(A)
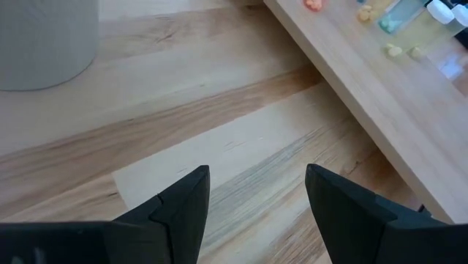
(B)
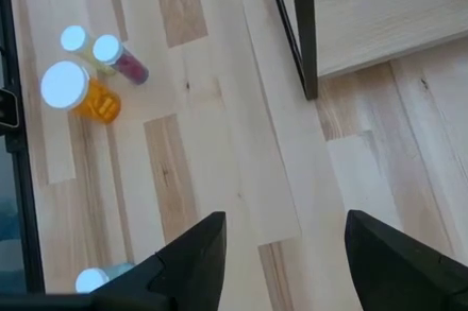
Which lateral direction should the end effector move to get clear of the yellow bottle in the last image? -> right
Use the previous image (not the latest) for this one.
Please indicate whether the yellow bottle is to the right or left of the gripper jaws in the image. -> right
